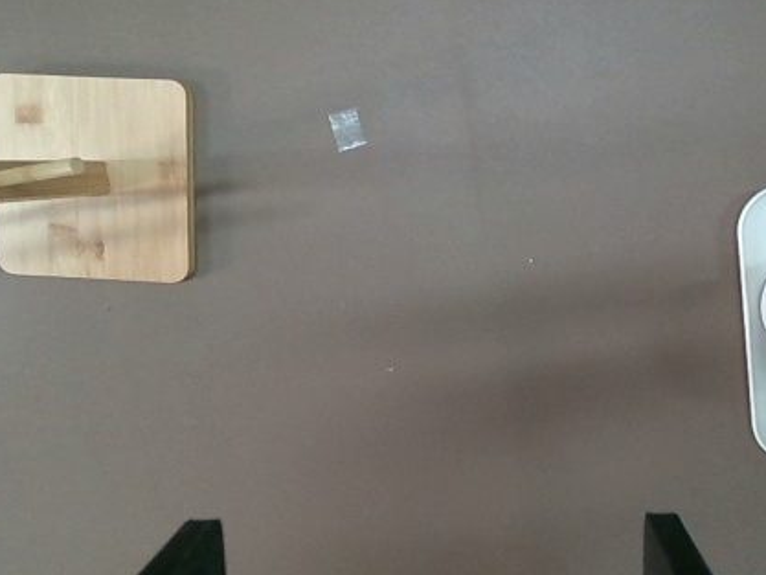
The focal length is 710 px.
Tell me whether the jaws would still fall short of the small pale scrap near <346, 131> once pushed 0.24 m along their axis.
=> Yes.
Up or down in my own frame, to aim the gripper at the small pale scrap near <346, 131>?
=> The gripper should go up.
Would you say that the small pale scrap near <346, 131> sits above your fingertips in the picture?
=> Yes.
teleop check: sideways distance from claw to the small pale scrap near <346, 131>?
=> Just about 97 mm left.
